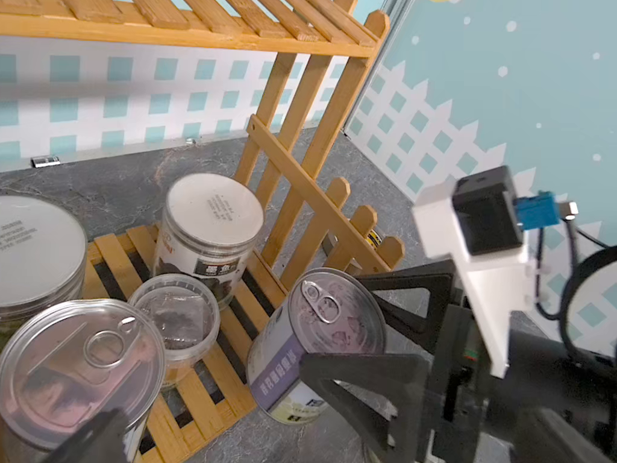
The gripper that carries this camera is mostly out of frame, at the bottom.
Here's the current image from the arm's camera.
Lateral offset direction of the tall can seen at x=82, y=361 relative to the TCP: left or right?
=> Left
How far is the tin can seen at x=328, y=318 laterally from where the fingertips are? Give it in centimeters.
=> Right 0.9 centimeters
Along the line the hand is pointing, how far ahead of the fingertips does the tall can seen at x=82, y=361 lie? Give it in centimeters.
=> 8.9 centimeters
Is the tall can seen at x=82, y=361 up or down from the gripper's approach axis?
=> Down
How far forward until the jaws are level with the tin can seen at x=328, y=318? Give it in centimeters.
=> 14.8 centimeters
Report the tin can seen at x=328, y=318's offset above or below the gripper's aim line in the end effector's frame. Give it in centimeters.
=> Down 9.6 centimeters
